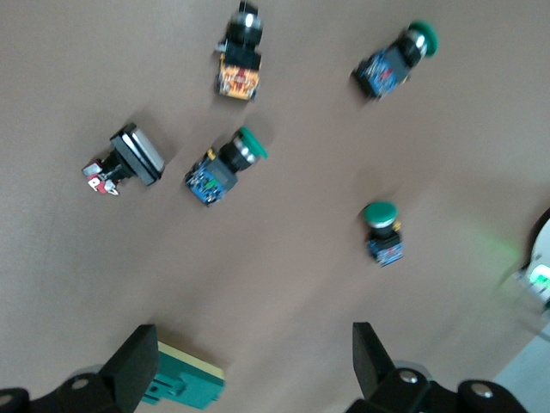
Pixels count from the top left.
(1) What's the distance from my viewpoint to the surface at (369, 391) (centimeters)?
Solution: 12
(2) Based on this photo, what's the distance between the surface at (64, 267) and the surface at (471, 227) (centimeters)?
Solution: 52
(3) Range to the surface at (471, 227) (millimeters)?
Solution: 481
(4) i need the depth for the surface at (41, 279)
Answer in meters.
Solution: 0.32
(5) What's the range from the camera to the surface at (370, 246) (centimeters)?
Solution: 42
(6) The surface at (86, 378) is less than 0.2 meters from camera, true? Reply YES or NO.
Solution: YES
